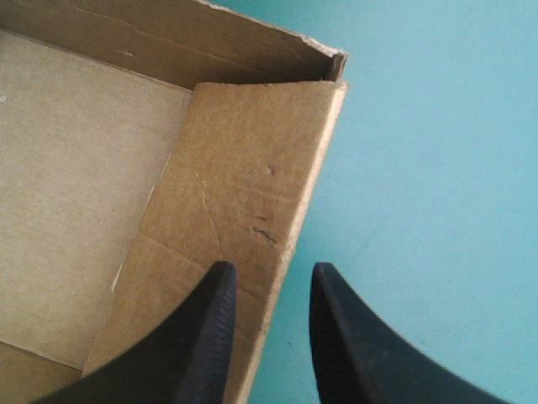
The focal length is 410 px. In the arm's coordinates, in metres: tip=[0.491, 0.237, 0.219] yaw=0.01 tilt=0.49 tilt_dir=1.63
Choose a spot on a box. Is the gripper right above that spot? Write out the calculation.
Box: at (166, 125)
Spot straight below the gripper: (272, 291)
Offset right in the image ≈ -0.064 m
Offset up in the image ≈ 0.078 m
Image right, in the arm's axes = (cos(yaw), sin(yaw)) = (cos(0.01), sin(0.01)) = (1.000, 0.010)
Image up, in the arm's axes = (-sin(yaw), cos(yaw)) = (-0.010, 1.000)
Move = offset right · image right + offset up · image up = -0.064 · (1.000, 0.010) + 0.078 · (-0.010, 1.000) = (-0.065, 0.077) m
New position = tip + move = (0.491, 0.237) + (-0.065, 0.077) = (0.426, 0.314) m
Length of the move = √((-0.065)² + 0.077²) = 0.101 m
Lined up (within 0.02 m)? 0.101 ≥ 0.02, so no
